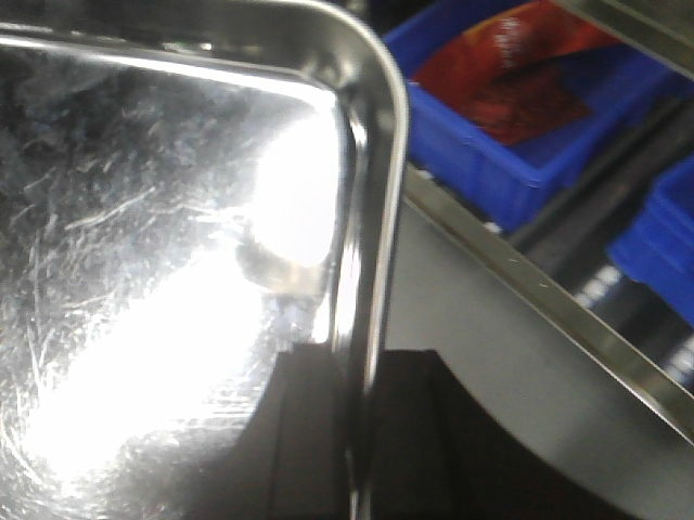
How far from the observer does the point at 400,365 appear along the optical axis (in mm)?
105

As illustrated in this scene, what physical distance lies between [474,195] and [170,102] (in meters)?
0.770

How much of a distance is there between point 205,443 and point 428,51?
93.4 cm

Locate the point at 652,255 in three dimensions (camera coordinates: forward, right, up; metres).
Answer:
(0.724, 0.409, -0.017)

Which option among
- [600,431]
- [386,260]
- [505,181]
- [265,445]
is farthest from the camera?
[600,431]

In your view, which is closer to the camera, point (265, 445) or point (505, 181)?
point (265, 445)

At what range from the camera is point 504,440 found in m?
0.081

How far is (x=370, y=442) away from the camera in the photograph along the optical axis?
9.3 cm

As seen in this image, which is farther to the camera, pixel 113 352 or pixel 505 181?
pixel 505 181

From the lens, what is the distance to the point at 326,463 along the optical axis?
0.265 ft

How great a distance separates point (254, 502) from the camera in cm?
7.3

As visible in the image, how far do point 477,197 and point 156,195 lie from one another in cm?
78.1

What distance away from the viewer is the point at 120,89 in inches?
5.77

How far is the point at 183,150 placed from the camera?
13.6 cm

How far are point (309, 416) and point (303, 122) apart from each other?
0.086 metres

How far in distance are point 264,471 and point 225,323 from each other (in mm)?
62

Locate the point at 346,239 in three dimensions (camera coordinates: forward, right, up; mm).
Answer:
(141, 0, 1)

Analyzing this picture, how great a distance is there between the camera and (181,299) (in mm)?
133

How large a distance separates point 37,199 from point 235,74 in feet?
0.214

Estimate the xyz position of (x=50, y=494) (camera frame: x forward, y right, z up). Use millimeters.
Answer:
(139, -77, -66)

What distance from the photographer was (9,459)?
0.452 feet

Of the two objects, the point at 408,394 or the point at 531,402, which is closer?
the point at 408,394

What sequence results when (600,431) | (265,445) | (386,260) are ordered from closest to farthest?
(265,445), (386,260), (600,431)
